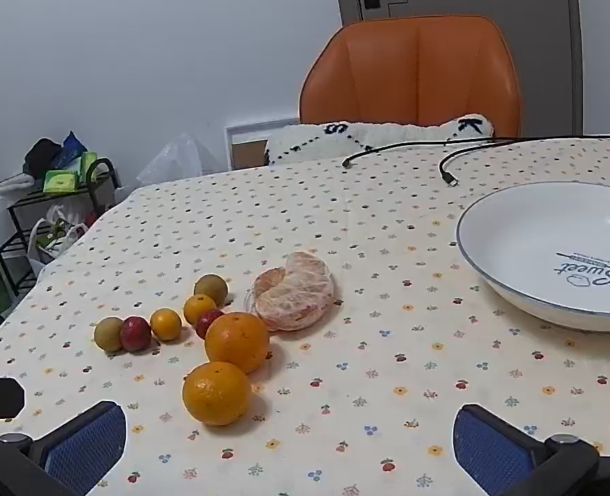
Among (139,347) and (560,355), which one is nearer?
(560,355)

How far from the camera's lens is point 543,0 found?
1573mm

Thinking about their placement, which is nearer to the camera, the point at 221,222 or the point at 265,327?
the point at 265,327

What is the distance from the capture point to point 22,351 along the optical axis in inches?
15.42

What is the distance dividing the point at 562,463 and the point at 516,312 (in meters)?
0.28

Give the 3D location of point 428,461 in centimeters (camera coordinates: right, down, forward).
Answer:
(6.4, 10.9, 24.3)

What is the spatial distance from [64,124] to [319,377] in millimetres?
2038

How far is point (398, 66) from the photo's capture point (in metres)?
1.05

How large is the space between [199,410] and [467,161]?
1.557ft

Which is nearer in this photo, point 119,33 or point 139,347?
point 139,347

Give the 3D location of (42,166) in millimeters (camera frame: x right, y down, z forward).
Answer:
(-1056, -346, 1875)

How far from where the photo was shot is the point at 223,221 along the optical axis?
0.56m

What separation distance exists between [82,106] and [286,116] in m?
0.85

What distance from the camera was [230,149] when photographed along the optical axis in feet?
6.28

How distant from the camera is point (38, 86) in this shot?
1.89m

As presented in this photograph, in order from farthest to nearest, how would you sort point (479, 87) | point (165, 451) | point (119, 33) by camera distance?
point (119, 33) > point (479, 87) > point (165, 451)

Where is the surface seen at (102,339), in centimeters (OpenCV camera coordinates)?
(-15.4, 6.8, 36.5)

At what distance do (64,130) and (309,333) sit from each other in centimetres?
199.4

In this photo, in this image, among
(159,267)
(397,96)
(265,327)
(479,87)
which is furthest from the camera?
(397,96)

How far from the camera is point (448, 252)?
1.396 ft

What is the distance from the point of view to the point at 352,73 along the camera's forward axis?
107.6 centimetres

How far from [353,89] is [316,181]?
0.53 meters

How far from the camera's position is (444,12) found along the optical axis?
1.65m
